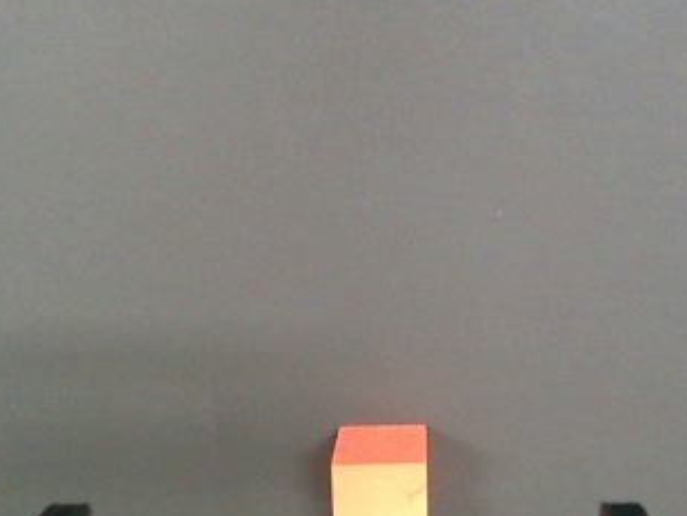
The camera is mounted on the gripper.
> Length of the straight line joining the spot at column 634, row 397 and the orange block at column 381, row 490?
18.6 centimetres
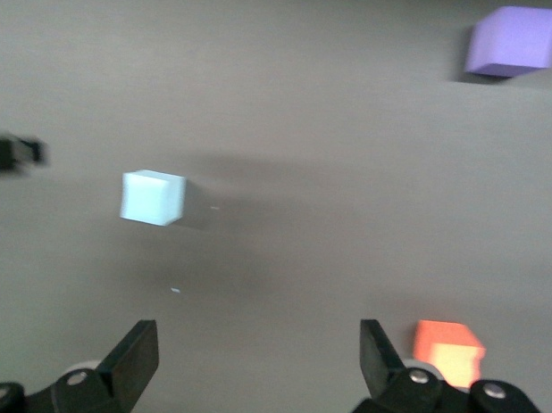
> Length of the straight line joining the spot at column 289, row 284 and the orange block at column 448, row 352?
23.7 centimetres
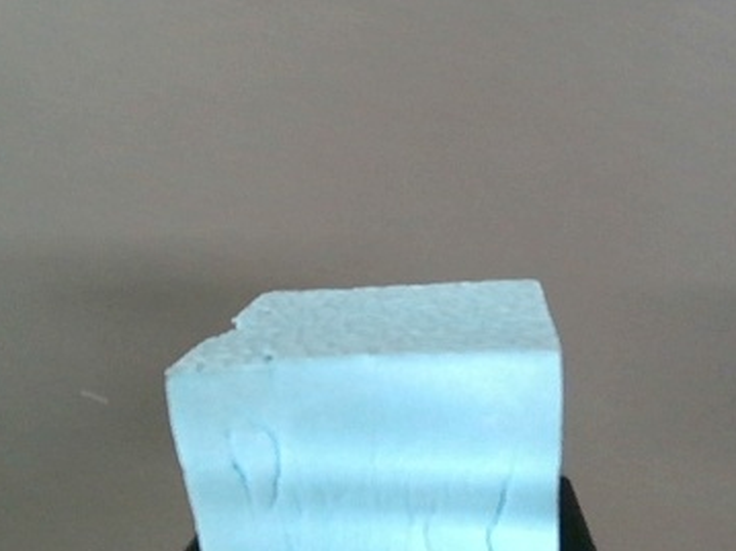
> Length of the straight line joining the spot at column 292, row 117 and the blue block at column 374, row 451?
28.8 centimetres
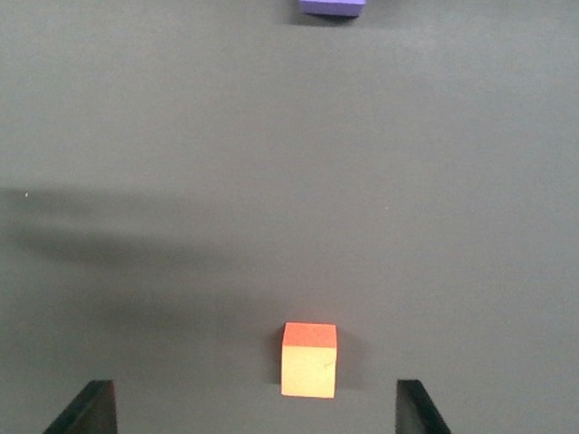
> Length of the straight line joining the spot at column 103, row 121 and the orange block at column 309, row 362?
36.4 centimetres
